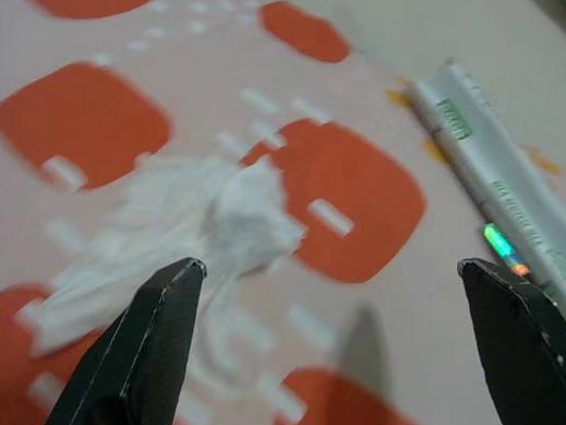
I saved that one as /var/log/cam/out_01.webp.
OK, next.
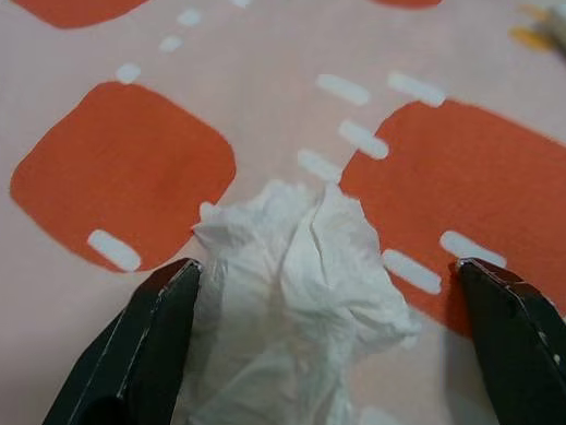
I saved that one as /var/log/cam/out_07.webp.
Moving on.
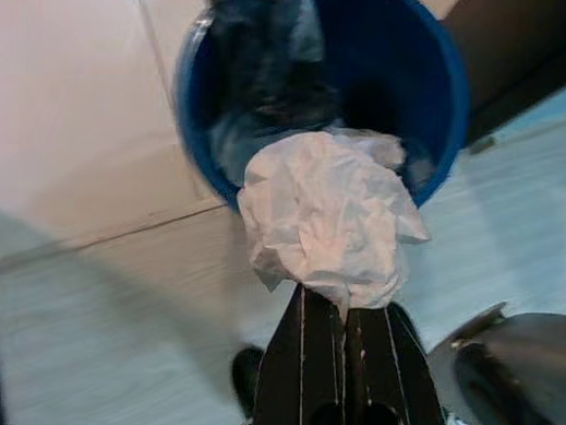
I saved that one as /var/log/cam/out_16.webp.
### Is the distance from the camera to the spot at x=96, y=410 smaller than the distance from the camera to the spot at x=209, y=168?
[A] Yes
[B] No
[B]

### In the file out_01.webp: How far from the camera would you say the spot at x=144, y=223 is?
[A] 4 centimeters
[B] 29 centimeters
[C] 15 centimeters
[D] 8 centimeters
[C]

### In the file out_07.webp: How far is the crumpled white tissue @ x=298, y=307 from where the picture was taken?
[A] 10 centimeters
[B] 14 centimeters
[A]

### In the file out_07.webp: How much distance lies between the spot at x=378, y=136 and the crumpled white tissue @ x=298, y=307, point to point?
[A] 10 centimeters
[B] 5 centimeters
[B]

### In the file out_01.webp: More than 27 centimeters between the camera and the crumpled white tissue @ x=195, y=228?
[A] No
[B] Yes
[A]

